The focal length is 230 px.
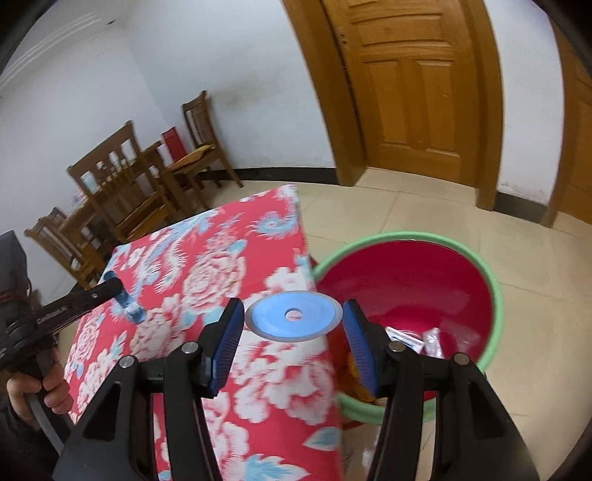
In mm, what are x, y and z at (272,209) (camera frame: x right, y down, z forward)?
(-39, -65, 409)

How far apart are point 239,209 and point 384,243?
0.948 ft

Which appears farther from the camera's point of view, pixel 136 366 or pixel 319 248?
pixel 319 248

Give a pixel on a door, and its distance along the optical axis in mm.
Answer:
(414, 85), 899 mm

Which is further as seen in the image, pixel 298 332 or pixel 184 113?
pixel 184 113

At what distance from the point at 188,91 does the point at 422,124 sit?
6.247ft

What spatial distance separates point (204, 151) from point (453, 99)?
1.811 metres

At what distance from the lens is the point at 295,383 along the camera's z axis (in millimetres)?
180

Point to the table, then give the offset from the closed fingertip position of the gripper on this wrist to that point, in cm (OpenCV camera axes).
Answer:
(237,259), offset (-8.7, -1.5, 20.4)

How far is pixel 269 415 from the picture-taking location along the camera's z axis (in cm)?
16.1

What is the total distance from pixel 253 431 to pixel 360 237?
39.92 inches

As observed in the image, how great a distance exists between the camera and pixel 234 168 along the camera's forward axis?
1987 mm

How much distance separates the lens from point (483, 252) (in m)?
0.756

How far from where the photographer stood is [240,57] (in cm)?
108.4

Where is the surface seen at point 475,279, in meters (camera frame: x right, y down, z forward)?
(0.225, 0.043, 0.215)

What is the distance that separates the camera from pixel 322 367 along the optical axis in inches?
7.36

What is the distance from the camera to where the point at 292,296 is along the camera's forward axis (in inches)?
5.22

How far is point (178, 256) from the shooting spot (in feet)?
1.306

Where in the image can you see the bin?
(496, 292)

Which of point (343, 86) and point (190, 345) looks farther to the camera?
point (343, 86)
